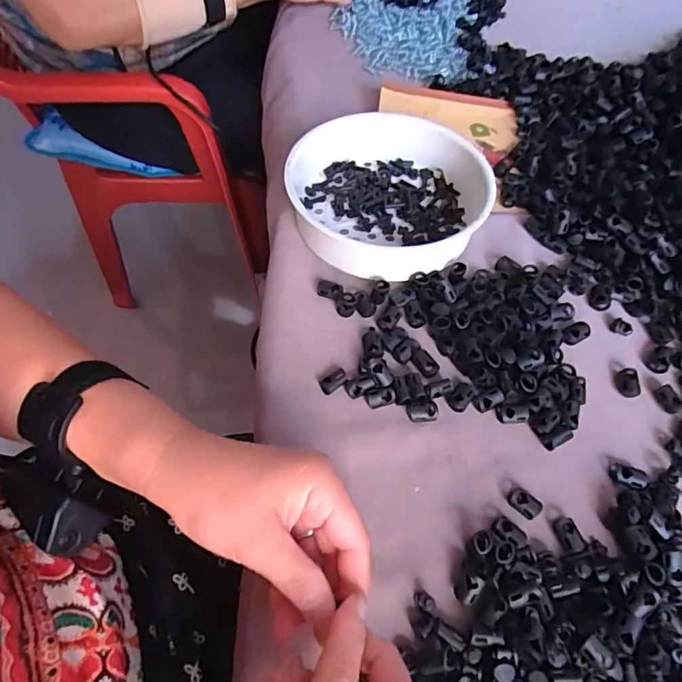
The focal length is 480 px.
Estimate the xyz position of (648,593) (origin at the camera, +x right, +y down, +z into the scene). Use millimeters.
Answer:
(178, 146, 276)

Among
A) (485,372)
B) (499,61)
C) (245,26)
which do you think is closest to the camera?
(485,372)

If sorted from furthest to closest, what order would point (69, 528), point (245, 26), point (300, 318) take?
point (245, 26)
point (300, 318)
point (69, 528)

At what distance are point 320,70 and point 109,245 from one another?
0.504 meters

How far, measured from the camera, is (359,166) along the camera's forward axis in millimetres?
448

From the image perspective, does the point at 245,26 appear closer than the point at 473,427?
No

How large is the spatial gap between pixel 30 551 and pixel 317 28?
1.960 feet

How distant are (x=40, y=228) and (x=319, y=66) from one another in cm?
104.6

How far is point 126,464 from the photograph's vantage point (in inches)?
9.81

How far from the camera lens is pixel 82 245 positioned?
1.293 meters

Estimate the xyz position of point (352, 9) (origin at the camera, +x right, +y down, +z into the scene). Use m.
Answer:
(0.013, -0.384, 0.572)

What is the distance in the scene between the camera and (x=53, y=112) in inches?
27.55

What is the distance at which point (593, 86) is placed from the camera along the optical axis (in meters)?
0.477

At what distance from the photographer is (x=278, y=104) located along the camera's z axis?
0.529 meters

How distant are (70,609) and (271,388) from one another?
17.3 cm

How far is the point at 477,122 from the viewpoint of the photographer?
0.488 metres

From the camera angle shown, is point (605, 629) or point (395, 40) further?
point (395, 40)

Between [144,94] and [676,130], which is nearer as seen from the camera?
[676,130]

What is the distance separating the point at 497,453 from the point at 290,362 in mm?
158

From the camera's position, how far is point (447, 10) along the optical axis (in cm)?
56.7

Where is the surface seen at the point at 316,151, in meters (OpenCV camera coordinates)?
(-0.021, -0.166, 0.430)

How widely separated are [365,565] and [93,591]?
160 mm

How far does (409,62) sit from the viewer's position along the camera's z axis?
54.8 cm
